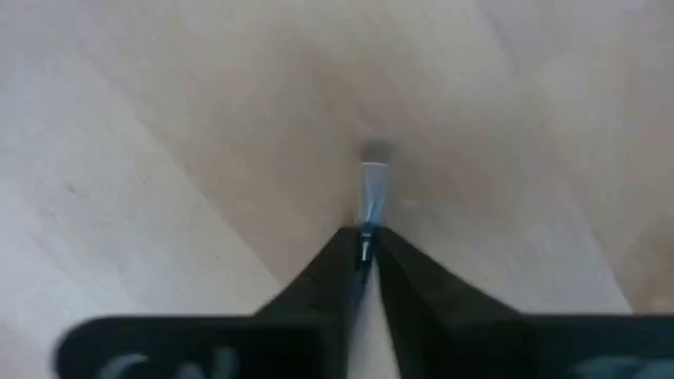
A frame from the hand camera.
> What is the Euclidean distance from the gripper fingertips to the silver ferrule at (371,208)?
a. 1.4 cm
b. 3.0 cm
b. 3.0 cm
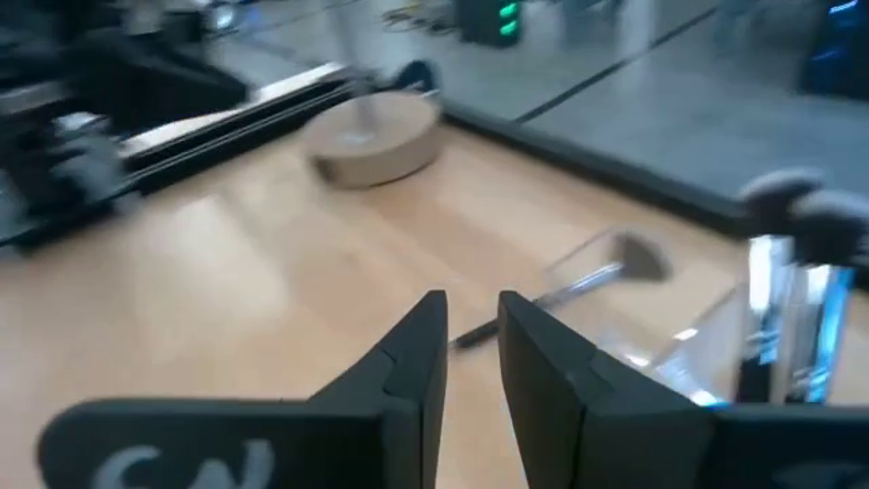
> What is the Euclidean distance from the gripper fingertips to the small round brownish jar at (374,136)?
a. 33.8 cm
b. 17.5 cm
a. 33.8 cm
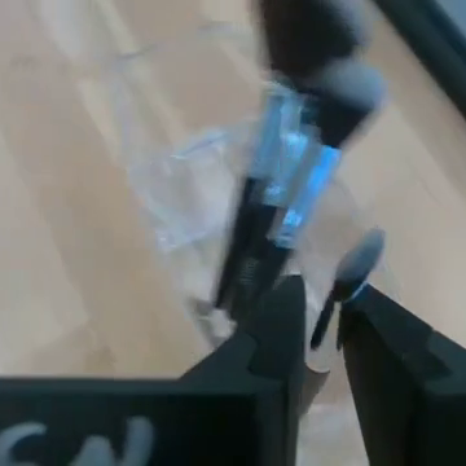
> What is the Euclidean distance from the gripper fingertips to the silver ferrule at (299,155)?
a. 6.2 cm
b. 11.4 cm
a. 6.2 cm
